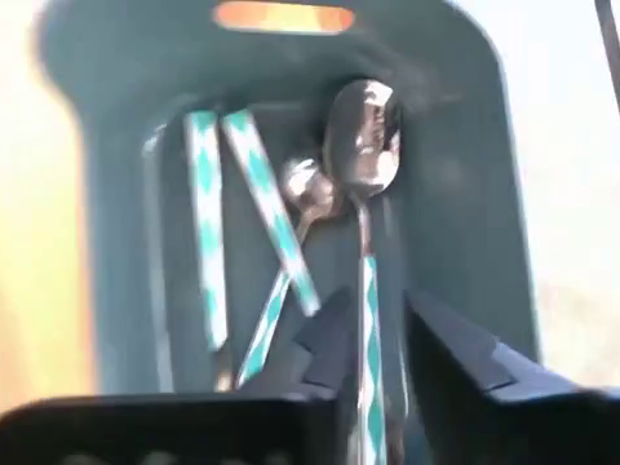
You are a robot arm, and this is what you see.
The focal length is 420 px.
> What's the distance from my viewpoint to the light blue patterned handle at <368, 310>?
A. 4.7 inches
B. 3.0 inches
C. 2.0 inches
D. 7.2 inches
D.
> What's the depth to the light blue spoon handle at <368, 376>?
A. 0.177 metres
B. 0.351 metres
A.
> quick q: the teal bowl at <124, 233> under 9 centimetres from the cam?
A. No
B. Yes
A.
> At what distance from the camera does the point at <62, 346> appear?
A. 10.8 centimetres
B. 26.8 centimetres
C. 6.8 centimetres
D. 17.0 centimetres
D.
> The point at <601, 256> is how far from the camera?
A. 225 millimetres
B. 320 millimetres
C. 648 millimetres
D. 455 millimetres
A.
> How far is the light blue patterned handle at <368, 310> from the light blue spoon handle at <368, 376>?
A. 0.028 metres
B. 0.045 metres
A.
